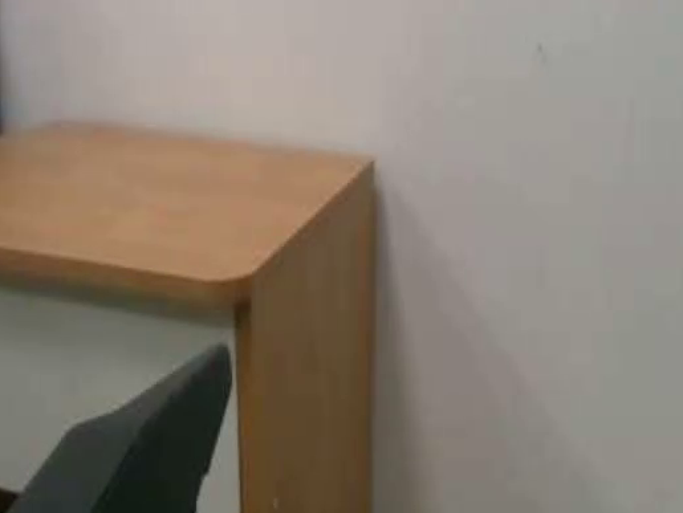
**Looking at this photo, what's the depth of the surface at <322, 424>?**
In this image, the depth of the surface at <322, 424> is roughly 633 mm.

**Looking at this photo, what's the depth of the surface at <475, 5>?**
In this image, the depth of the surface at <475, 5> is roughly 679 mm.

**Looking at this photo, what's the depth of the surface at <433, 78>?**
In this image, the depth of the surface at <433, 78> is roughly 711 mm.

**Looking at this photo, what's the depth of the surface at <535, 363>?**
In this image, the depth of the surface at <535, 363> is roughly 746 mm.

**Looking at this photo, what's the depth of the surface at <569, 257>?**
In this image, the depth of the surface at <569, 257> is roughly 704 mm.

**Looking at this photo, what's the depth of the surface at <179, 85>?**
In this image, the depth of the surface at <179, 85> is roughly 807 mm.

